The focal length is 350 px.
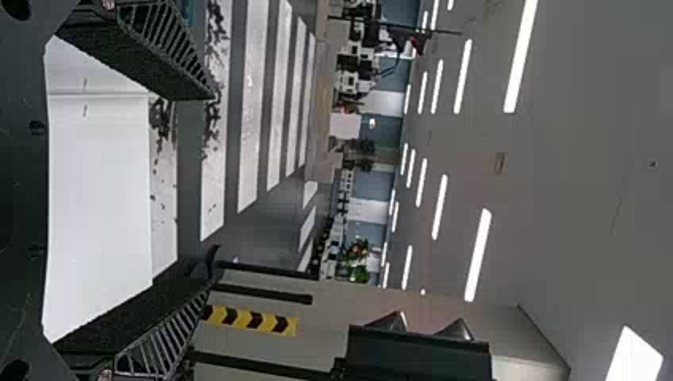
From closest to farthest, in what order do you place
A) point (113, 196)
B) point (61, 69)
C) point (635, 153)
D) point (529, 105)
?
point (61, 69), point (113, 196), point (635, 153), point (529, 105)

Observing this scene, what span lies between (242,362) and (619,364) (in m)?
2.074

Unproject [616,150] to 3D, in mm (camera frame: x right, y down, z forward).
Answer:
(1765, -245, 2149)

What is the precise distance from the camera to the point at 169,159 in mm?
2021

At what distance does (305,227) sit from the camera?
25.661 feet

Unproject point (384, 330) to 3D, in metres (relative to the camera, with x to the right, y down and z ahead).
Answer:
(0.246, 0.725, 1.748)

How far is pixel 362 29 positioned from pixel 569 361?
815.3cm

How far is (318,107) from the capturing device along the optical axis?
688.9 centimetres

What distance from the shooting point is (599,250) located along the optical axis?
2.184m

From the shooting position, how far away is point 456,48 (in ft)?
22.454

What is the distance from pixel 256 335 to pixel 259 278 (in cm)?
67.0

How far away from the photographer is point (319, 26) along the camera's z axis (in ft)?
19.747

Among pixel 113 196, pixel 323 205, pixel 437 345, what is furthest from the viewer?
pixel 323 205

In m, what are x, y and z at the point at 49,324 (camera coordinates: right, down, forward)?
(-0.388, 0.184, 0.462)

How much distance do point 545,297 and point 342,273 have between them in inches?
326.13

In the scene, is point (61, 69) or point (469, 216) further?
point (469, 216)

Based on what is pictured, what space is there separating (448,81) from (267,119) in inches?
191.15

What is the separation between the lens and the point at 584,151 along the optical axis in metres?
2.448

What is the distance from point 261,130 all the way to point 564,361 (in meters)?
3.284

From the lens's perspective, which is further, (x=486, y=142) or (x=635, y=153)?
(x=486, y=142)

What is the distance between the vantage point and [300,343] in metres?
2.528

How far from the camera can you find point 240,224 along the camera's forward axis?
3.426 metres
